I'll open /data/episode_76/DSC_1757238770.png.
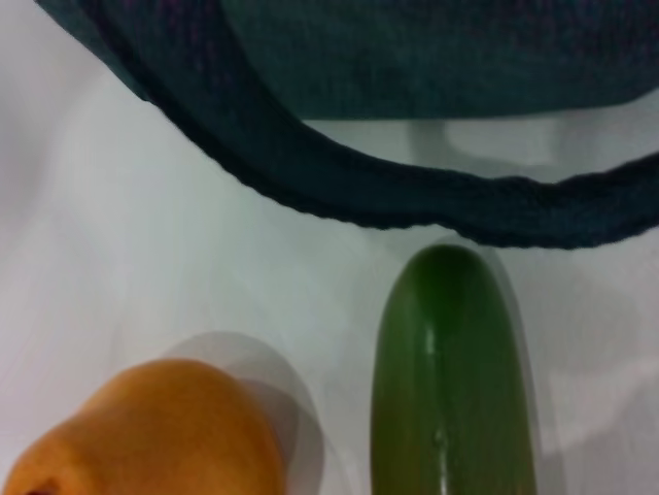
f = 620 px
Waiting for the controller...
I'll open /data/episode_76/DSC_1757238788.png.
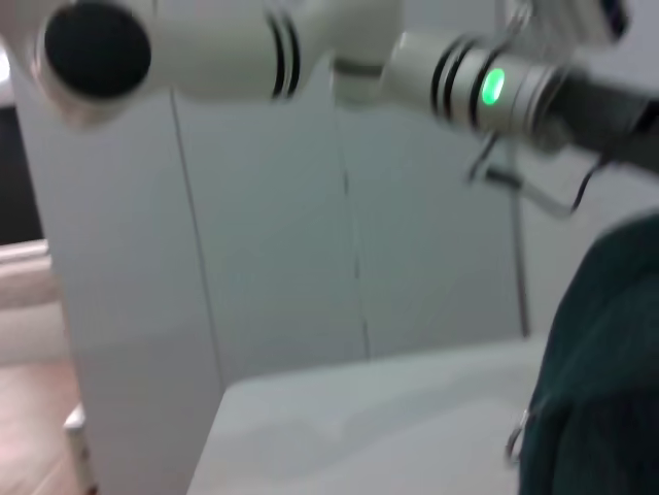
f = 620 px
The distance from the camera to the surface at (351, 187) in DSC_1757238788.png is 1525 mm.
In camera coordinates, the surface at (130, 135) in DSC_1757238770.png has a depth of 256 mm.
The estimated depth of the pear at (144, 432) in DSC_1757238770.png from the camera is 168 mm.
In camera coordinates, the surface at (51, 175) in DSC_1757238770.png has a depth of 259 mm.
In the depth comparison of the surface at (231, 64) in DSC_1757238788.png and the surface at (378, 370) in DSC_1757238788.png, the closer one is the surface at (231, 64) in DSC_1757238788.png.
